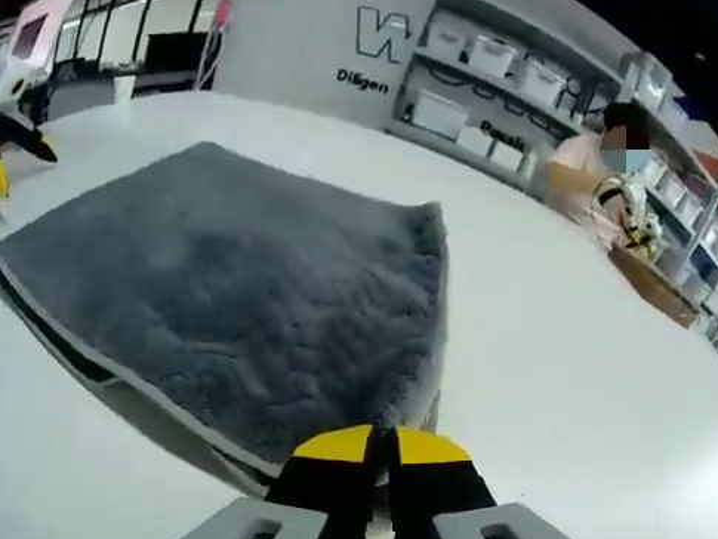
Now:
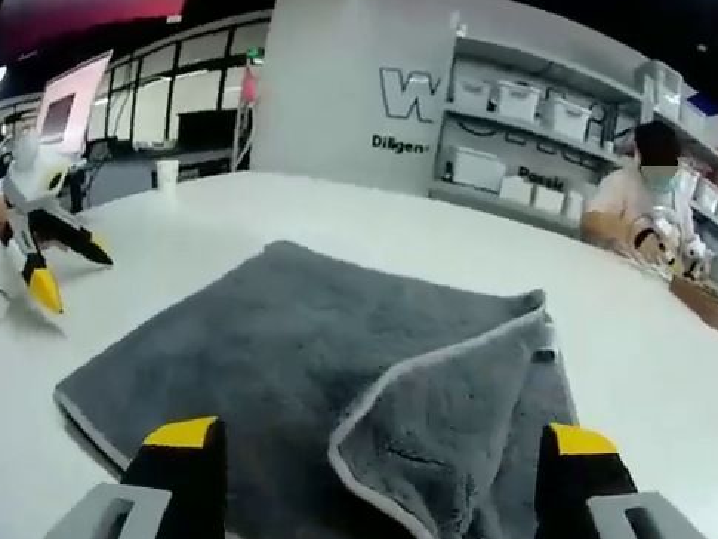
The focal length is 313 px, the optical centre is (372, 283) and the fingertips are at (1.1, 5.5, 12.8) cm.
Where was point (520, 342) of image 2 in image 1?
[401, 240]
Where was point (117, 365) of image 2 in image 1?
[43, 230]
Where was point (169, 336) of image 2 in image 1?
[88, 209]
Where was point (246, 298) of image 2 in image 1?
[159, 182]
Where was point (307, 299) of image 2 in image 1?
[210, 186]
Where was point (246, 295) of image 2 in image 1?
[160, 180]
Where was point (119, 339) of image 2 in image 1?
[48, 211]
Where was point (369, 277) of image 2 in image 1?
[273, 175]
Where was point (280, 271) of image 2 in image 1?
[196, 164]
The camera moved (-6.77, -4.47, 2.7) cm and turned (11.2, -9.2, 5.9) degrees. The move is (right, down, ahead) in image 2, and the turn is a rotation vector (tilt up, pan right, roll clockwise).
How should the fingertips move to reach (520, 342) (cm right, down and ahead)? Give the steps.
Same point in image 1: (401, 240)
Lens distortion: too large to triangulate
Depth by eye ~ 27.8 cm
Right of the camera ~ 14.4 cm
Down from the camera ~ 5.8 cm
Offset = (right, down, depth) - fingertips = (14.4, 5.8, 27.8) - (1.1, 5.5, 12.8) = (13.3, 0.3, 15.0) cm
Between the fingers? no
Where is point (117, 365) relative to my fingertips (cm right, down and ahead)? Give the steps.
Same point in image 1: (43, 230)
Lens distortion: too large to triangulate
Depth by eye ~ 17.2 cm
Right of the camera ~ -19.3 cm
Down from the camera ~ 6.2 cm
Offset = (right, down, depth) - fingertips = (-19.3, 6.2, 17.2) - (1.1, 5.5, 12.8) = (-20.4, 0.7, 4.4) cm
Between the fingers? no
